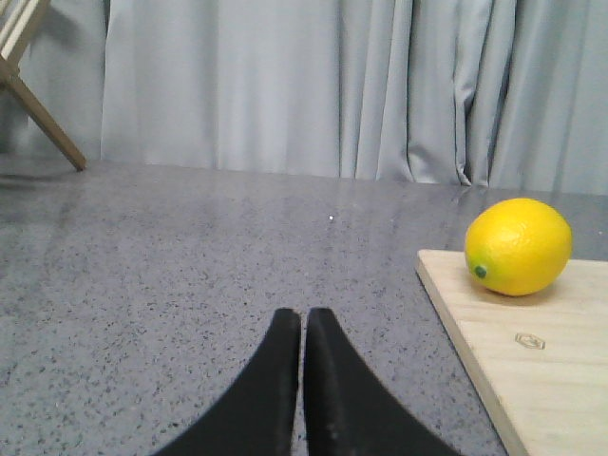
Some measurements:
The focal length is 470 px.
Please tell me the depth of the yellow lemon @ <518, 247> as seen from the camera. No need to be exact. 317 mm
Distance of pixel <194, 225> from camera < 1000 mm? Yes
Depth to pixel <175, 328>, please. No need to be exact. 312 mm
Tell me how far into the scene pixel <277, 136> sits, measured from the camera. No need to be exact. 731 mm
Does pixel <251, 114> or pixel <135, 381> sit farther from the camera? Pixel <251, 114>
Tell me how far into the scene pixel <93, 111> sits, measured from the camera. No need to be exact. 716 mm
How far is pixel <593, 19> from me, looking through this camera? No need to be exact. 708 mm
